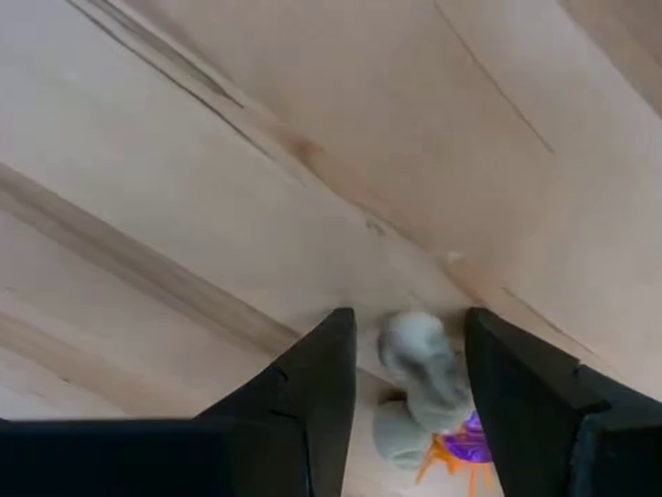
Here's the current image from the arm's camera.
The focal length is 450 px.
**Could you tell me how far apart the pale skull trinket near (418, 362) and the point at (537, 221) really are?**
1.7 in

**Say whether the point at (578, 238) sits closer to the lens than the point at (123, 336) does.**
yep

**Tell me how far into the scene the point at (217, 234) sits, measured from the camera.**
3.8 in

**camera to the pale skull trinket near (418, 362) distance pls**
4.2 in

